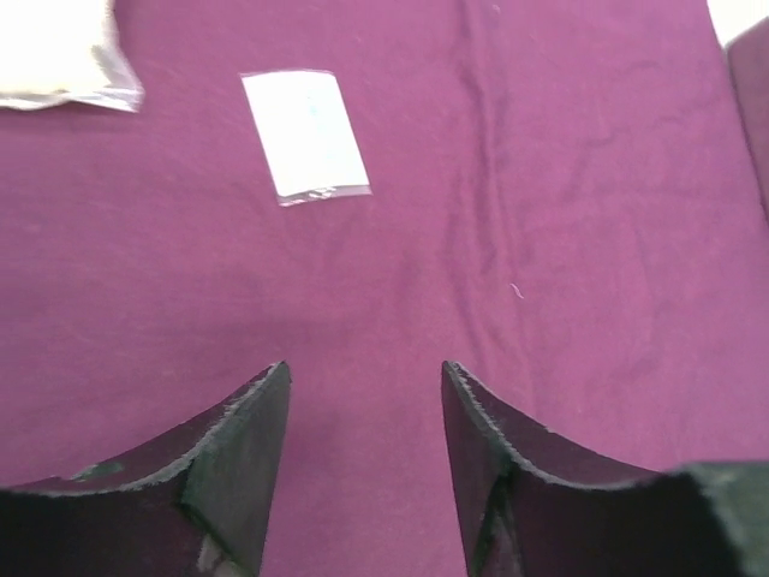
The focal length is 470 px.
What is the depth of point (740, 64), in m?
0.42
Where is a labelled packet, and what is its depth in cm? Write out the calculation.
Position in the image: (297, 105)
Edge pixels: (287, 71), (325, 198)
Size in the image = sqrt((325 - 287)^2 + (198 - 71)^2) = 133 px
Physical size ≈ 7.1 cm
Distance from the camera = focal length * physical size / size in the image = 470 * 7.1 / 133 = 25.1 cm
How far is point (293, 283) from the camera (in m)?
0.22
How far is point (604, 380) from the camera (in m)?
0.29
